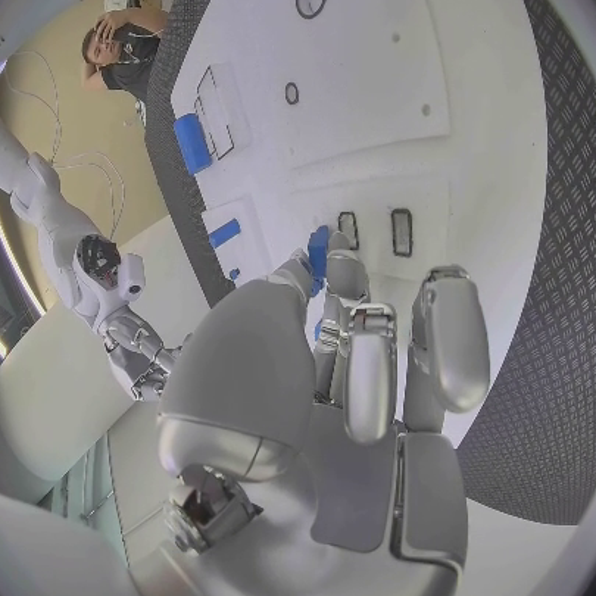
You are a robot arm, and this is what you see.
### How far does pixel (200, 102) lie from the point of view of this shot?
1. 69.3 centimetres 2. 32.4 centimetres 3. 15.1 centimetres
3

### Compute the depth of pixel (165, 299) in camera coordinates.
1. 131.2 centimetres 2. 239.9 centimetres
1

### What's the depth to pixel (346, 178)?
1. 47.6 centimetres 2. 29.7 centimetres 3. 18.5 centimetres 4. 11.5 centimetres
4

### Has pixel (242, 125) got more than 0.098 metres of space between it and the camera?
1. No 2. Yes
2

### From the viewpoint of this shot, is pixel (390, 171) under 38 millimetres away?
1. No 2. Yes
1

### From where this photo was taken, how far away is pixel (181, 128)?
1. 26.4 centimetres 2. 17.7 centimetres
2

